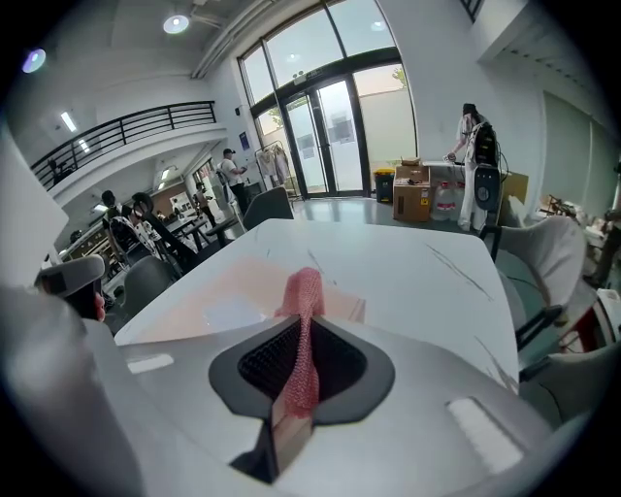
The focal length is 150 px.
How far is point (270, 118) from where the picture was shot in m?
2.707

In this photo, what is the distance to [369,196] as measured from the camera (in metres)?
2.645

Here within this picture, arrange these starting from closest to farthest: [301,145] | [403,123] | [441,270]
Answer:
[441,270] → [403,123] → [301,145]

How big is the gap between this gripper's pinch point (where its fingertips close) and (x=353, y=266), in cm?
17.1

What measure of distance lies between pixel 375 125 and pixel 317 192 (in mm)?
1762

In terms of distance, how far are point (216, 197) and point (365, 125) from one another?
441.6 centimetres

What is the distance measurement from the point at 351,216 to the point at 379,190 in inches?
28.08

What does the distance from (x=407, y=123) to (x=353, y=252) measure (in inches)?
108.16

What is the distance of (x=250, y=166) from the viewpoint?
11.161 feet

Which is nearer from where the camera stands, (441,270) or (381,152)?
(441,270)

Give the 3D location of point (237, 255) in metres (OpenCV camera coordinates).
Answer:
(-0.206, 0.031, 0.401)

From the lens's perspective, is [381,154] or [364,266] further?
[381,154]

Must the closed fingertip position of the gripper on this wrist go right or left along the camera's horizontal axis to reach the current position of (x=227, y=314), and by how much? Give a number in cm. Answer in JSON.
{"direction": "left", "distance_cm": 13.5}

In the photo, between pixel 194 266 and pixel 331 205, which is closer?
pixel 194 266

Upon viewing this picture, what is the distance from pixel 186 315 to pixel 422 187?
213.7 cm

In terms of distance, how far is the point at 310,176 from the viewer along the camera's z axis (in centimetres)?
309.4

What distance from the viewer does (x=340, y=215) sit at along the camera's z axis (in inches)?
90.86

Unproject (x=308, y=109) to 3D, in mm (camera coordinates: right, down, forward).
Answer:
(-10, -2618, 2252)

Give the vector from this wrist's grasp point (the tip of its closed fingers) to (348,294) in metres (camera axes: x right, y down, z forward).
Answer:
(0.066, 0.020, 0.100)

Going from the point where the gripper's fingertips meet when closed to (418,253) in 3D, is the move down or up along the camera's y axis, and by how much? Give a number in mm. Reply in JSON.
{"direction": "up", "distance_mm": 37}

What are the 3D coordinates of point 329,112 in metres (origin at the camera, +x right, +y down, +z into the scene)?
(0.377, -2.409, 2.129)

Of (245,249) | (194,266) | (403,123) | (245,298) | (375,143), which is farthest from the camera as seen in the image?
(375,143)

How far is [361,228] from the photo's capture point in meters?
0.356

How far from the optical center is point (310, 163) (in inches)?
115.02

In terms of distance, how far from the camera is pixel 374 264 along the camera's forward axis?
0.800 ft

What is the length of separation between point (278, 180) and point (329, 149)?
3.876 ft

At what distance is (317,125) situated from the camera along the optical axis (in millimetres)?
2367
